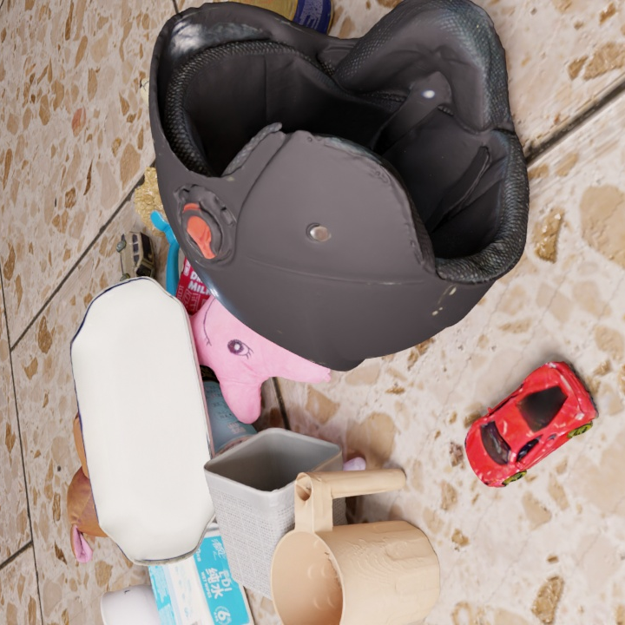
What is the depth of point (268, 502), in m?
0.62
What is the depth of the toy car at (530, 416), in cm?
53.9
